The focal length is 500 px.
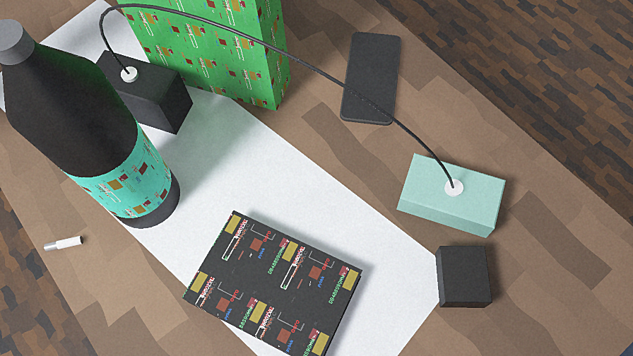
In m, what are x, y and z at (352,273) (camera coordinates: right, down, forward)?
(0.041, 0.108, 0.572)

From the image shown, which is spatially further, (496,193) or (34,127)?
(496,193)

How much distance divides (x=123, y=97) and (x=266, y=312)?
322mm

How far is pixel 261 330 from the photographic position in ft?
1.80

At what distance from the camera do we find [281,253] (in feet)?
1.92

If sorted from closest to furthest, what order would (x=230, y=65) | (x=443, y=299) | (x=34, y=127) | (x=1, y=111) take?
1. (x=34, y=127)
2. (x=443, y=299)
3. (x=230, y=65)
4. (x=1, y=111)

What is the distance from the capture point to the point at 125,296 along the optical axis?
60.0 cm

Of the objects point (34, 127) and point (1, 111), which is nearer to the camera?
point (34, 127)

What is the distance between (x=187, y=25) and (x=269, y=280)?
31.0 cm

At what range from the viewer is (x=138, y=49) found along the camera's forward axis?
0.75 meters

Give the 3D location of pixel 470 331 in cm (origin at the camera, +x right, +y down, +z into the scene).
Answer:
(17.4, 17.4, 57.1)

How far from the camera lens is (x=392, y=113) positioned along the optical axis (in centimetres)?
68.3

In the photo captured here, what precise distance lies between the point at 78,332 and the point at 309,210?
83.5 centimetres

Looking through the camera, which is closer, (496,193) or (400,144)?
(496,193)

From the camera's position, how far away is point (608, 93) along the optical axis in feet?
4.60

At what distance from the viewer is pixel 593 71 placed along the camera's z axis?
1.43m

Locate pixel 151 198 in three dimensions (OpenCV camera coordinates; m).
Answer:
(-0.189, 0.023, 0.579)

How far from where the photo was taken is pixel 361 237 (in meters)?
0.62

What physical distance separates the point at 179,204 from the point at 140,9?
240 millimetres

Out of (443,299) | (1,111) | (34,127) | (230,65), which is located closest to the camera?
(34,127)

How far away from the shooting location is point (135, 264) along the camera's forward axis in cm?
61.6

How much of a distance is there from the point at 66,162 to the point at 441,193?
0.40 metres
